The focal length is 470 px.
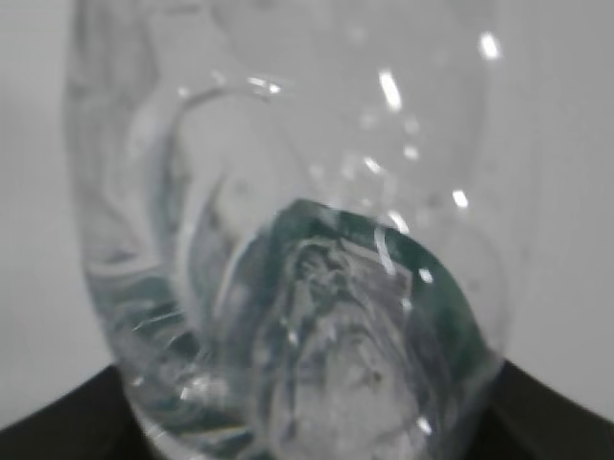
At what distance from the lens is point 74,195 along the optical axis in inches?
11.75

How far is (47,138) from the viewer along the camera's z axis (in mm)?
296

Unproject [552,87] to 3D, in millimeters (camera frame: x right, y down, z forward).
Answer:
(171, -88, 333)

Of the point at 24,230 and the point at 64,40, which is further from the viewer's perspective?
the point at 64,40

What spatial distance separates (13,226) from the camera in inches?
9.76

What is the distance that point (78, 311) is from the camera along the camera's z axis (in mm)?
268

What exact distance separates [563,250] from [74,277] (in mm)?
314

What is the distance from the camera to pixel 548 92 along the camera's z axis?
1.098 ft

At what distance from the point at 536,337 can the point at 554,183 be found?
10.7cm

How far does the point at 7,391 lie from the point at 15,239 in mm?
76

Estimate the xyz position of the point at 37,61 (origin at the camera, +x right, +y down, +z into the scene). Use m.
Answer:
(-0.179, -0.100, 0.314)

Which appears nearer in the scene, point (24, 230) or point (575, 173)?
point (24, 230)

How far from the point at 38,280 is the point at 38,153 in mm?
81

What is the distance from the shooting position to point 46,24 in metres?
0.338

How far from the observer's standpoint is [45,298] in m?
0.250

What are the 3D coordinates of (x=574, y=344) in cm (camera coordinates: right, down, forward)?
(17.7, 8.8, 31.8)

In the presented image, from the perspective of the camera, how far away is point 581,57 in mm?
327

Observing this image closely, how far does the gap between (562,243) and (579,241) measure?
10 mm

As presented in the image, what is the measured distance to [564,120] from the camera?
1.075 ft

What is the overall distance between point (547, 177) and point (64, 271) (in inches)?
12.48
